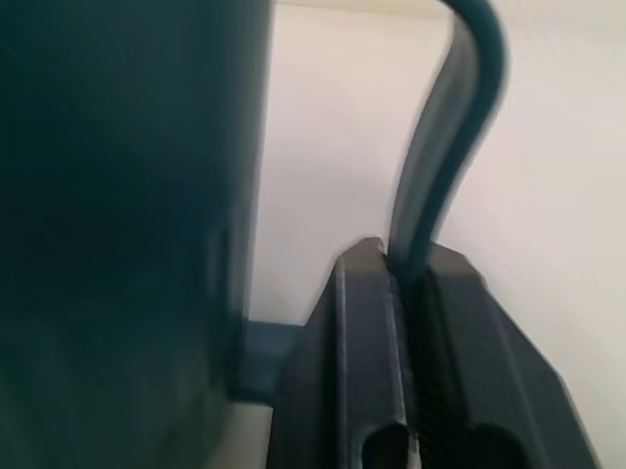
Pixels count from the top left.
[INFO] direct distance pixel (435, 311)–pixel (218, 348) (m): 0.032
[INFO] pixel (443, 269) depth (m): 0.073
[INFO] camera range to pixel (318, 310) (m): 0.070
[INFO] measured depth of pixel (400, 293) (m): 0.073
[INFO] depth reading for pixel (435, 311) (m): 0.068
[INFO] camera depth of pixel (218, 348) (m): 0.080
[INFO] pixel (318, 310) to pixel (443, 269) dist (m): 0.018
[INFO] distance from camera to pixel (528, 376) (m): 0.063
